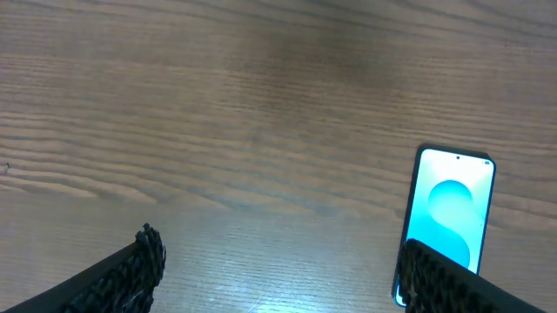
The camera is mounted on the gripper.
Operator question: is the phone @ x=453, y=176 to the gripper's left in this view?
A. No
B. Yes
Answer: A.
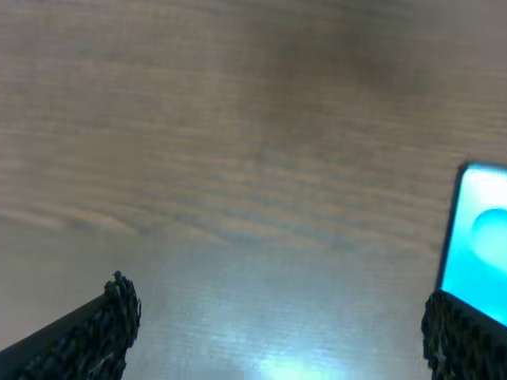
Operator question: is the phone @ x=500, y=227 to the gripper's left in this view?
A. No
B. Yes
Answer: A.
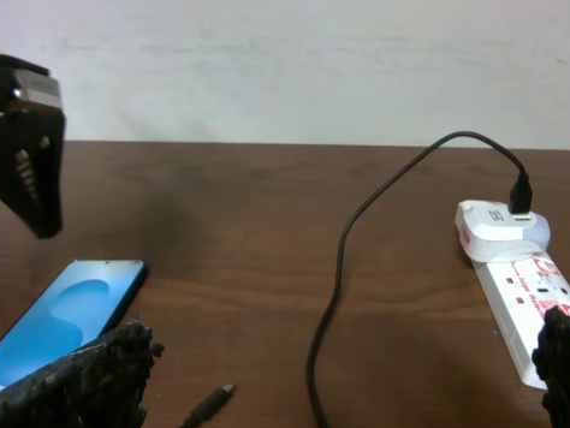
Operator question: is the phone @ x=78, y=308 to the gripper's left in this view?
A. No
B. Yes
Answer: B.
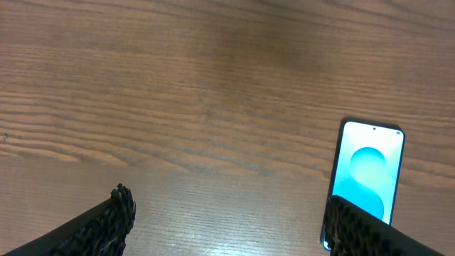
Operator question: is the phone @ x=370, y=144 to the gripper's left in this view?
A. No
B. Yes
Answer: A.
